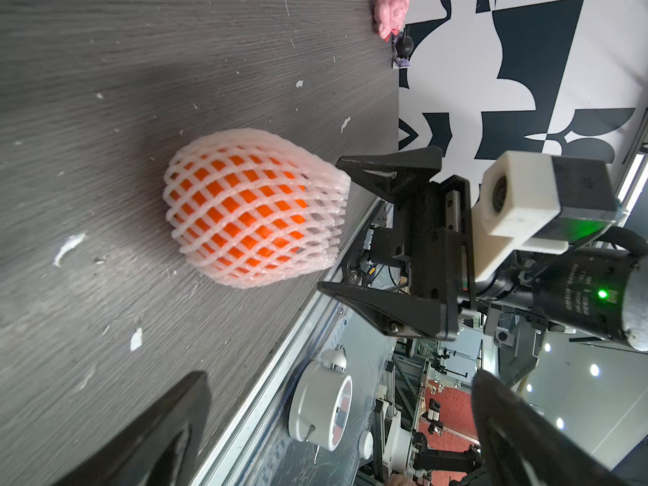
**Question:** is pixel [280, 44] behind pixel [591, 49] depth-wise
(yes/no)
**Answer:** no

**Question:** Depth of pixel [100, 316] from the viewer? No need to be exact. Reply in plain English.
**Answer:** Depth: 0.14 m.

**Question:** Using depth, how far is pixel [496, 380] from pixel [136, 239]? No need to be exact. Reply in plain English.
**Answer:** It comes to 0.17 m.

